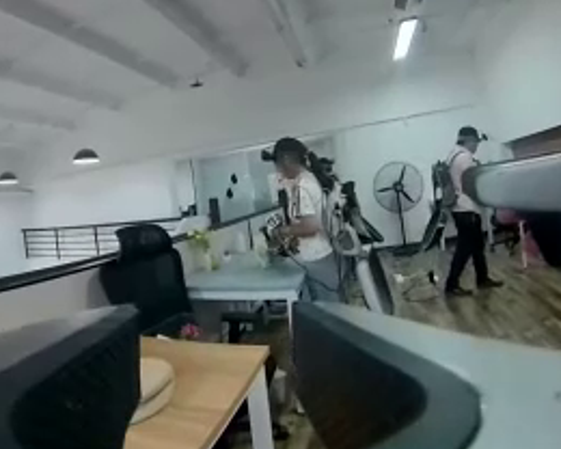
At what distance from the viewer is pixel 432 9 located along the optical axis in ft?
12.243

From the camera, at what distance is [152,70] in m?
4.905

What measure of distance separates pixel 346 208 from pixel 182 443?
1436mm

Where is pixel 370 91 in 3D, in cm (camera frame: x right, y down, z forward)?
(159.9, -221.3, 527.5)

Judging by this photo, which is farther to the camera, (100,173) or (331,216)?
(100,173)

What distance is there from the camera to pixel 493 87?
15.019ft

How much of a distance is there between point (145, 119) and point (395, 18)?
497.0cm

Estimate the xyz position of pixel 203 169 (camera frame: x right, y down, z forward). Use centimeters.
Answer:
(-147.2, -104.5, 610.5)

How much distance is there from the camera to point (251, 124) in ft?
18.643

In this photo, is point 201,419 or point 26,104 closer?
point 201,419

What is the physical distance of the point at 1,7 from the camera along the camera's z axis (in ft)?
7.202

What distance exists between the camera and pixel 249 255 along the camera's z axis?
2.591 meters

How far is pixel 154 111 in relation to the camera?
5.907 m

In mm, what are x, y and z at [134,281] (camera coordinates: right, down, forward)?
(-672, 290, 1454)

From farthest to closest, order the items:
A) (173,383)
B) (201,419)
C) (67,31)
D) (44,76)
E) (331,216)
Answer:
(44,76)
(67,31)
(331,216)
(173,383)
(201,419)

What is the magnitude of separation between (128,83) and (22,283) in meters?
5.526

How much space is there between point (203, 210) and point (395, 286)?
12.248 feet

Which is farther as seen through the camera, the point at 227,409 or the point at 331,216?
the point at 331,216

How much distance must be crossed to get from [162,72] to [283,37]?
2.454m

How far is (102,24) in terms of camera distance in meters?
3.358

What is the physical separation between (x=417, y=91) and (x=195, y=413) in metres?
5.727

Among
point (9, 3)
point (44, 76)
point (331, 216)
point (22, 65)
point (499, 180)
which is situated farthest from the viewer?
point (44, 76)

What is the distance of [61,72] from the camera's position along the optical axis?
4235 millimetres
